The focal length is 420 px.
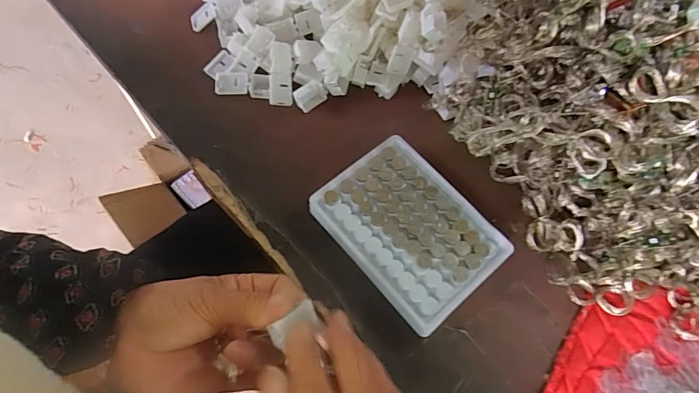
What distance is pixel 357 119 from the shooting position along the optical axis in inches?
15.03

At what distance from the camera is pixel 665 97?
0.890 ft

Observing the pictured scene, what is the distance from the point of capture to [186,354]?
0.832ft

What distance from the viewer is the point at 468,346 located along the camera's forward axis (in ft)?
1.005

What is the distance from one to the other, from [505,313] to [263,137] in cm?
24.4

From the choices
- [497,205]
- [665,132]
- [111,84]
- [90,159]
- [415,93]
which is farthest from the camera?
[111,84]

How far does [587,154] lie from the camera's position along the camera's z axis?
0.936 ft

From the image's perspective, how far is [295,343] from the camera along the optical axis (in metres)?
0.224

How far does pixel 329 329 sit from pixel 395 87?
0.245 m

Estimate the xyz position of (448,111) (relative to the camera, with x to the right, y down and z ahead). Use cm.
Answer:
(8.9, -7.7, 38.3)

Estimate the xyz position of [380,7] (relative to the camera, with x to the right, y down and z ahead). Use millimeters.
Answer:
(28, -168, 375)

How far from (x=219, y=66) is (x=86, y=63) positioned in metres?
1.128

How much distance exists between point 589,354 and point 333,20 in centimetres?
33.1

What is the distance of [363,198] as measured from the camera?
1.076ft

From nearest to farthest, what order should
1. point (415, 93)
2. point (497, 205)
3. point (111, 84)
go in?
1. point (497, 205)
2. point (415, 93)
3. point (111, 84)

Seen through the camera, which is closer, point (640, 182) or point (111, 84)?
point (640, 182)

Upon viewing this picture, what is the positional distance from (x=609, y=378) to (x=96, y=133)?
1288 millimetres

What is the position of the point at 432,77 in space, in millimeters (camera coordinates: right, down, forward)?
(76, -109, 389)

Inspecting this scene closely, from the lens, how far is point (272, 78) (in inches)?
14.86

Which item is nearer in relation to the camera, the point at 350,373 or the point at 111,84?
the point at 350,373

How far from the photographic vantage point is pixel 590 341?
0.308 m

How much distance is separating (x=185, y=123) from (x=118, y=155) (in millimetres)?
884
